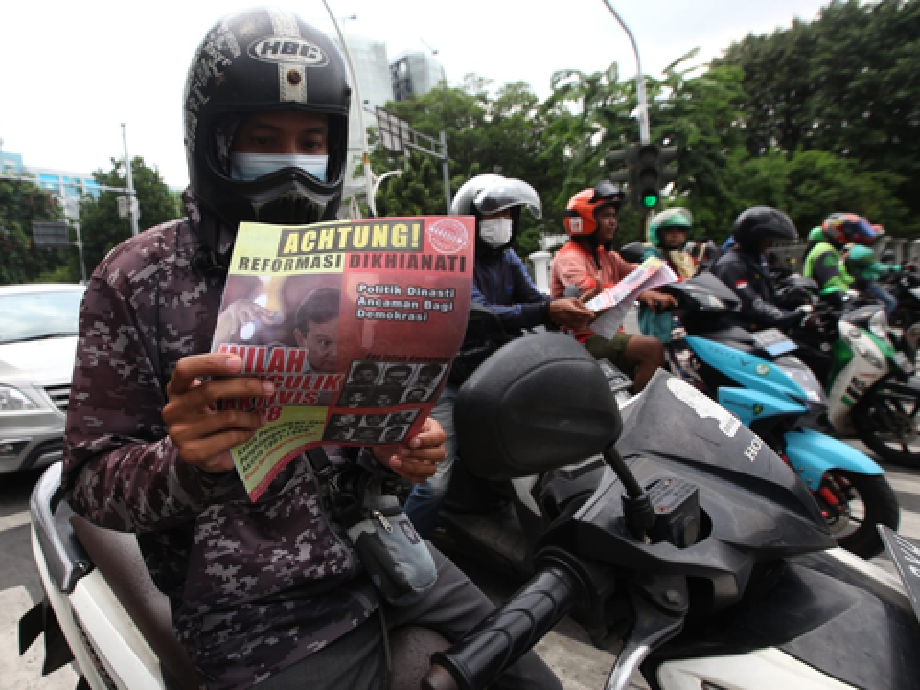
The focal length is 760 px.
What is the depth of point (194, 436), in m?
0.88
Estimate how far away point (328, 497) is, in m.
1.22
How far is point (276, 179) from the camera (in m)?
1.14
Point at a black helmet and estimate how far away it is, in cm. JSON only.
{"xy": [263, 85], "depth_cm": 113.7}
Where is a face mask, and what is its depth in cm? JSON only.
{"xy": [275, 163], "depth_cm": 117.4}
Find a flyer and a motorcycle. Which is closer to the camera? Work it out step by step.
Flyer: pixel (344, 330), depth: about 85.6 cm
Motorcycle: pixel (779, 409), depth: about 261.9 cm
Comparison: 85.6 < 261.9
Answer: flyer
